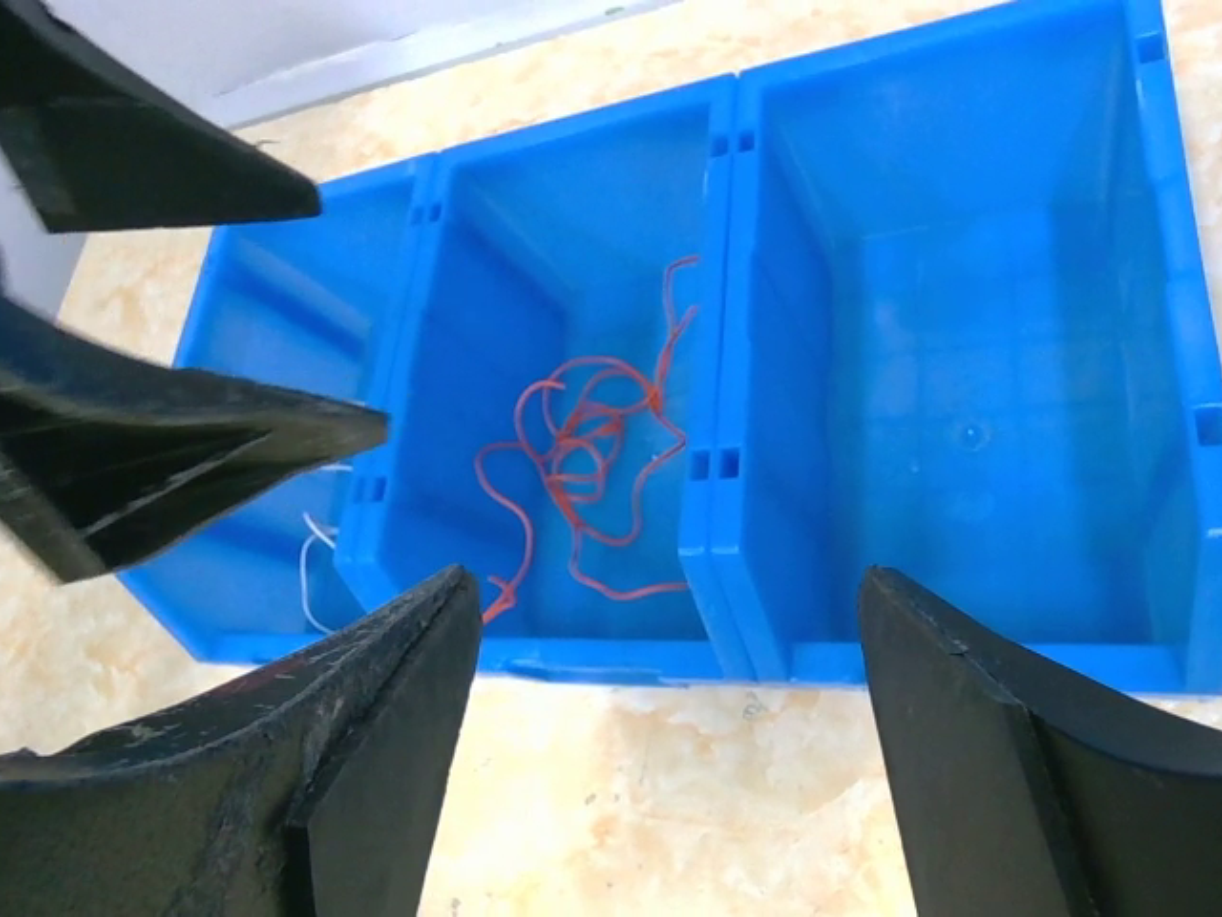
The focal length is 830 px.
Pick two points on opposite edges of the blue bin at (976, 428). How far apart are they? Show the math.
Real size ≈ 15.1 cm
Edge pixels: (722, 346), (1215, 346)
Size in pixels = 1215 - 722 = 493 px
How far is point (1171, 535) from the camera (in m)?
0.260
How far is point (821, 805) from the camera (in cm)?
33.7
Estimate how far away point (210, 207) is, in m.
0.257
